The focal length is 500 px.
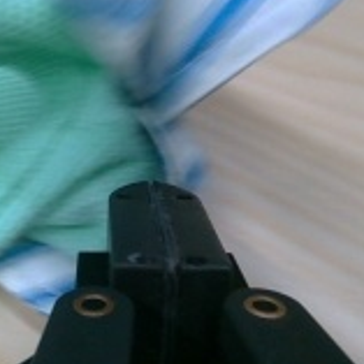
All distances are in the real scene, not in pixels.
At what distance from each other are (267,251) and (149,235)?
6.1cm

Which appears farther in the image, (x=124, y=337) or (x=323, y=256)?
(x=323, y=256)

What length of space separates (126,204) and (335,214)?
73 mm

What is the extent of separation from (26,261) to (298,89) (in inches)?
4.04

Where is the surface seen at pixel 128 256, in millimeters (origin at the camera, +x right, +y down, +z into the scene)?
(-8, 12, 78)

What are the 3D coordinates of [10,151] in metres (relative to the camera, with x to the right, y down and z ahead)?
(-0.041, -0.007, 0.115)

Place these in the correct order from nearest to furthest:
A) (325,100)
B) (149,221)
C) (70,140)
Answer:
1. (149,221)
2. (70,140)
3. (325,100)

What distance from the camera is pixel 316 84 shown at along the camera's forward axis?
16.9cm

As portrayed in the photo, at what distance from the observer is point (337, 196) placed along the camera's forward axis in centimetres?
14.9

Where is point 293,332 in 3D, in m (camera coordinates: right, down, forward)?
(0.014, 0.020, 0.070)

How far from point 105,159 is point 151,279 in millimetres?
46

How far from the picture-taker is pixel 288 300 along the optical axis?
0.252 ft

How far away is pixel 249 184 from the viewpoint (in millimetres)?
148

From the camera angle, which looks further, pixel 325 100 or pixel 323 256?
pixel 325 100

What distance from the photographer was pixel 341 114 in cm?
16.4

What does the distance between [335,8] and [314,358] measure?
0.497ft

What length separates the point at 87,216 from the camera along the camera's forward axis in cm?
11.5

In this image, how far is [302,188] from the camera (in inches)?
5.87

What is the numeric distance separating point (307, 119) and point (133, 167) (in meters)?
0.06

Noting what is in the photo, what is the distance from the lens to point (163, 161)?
0.414ft

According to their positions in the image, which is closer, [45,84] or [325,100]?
[45,84]

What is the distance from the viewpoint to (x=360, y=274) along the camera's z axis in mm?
139

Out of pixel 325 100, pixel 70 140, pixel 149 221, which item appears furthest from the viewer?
pixel 325 100
